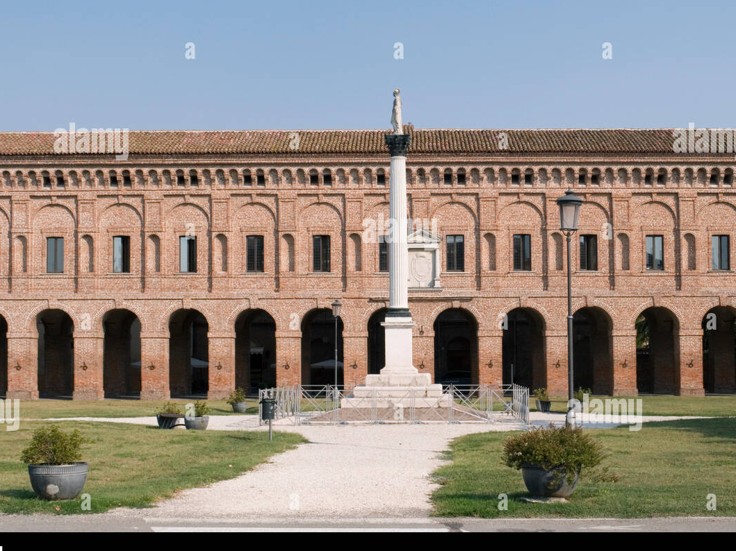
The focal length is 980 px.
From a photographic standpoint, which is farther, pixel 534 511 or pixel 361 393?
pixel 361 393

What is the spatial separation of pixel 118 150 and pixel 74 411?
532 inches

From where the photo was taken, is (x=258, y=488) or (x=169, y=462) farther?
(x=169, y=462)

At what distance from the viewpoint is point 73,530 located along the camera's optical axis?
1137 centimetres

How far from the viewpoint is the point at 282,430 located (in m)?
26.7

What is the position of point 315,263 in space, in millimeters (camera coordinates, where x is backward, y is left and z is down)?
(-43281, 2290, -536)

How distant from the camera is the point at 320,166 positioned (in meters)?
42.9

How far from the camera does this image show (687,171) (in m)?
42.7

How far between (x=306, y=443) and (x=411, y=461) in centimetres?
471

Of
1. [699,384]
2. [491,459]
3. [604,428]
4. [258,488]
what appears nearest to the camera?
[258,488]

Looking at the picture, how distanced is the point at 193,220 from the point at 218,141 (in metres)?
3.74

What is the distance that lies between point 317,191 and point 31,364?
47.7 feet

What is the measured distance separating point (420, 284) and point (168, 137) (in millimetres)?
13228

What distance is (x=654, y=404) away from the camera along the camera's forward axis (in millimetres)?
36882

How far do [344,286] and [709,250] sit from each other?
1616 cm

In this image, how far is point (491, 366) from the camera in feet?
138

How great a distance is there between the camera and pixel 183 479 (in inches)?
651

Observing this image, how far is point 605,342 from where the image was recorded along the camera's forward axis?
44677mm

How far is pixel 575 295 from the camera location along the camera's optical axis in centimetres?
4243

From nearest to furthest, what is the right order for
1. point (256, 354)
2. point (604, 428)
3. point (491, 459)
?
point (491, 459) → point (604, 428) → point (256, 354)

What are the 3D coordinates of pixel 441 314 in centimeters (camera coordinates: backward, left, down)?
(-5492, -413, 220)

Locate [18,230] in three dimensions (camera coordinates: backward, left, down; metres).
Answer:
(-43.50, 15.31, -2.00)

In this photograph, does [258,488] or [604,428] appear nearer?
[258,488]
